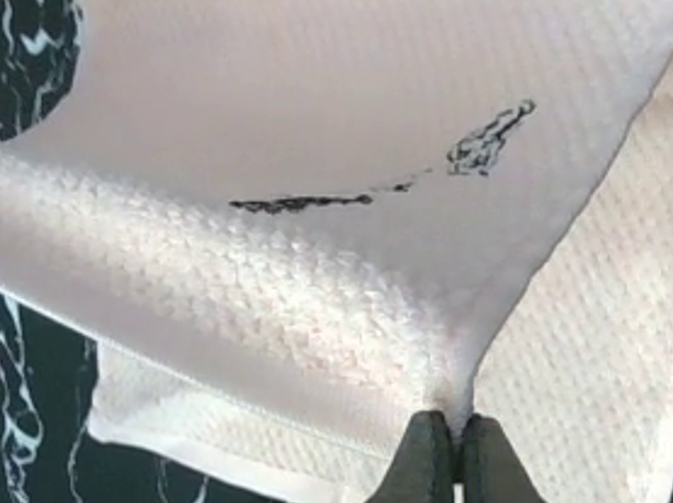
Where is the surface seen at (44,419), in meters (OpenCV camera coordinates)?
(-0.128, 0.075, 0.439)

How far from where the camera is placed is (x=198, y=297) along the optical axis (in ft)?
0.626

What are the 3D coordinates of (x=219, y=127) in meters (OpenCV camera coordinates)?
(-0.037, -0.041, 0.326)

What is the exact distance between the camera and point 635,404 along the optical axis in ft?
0.898

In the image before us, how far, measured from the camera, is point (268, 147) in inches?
12.05

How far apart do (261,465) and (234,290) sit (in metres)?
0.190

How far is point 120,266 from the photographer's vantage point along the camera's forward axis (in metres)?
0.203

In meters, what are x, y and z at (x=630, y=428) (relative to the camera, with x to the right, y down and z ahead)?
(0.088, 0.053, 0.276)

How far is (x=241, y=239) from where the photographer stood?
0.186 meters

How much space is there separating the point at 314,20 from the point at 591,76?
11.4 centimetres

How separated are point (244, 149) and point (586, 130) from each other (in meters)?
0.127

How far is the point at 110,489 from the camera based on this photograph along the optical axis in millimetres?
419

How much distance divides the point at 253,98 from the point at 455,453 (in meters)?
0.220

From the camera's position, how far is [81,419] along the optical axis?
1.394 feet

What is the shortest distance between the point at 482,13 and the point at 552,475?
142 mm

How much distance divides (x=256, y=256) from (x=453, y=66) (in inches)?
4.54

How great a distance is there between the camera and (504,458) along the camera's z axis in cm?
11.9

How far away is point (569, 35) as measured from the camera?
24.8 centimetres
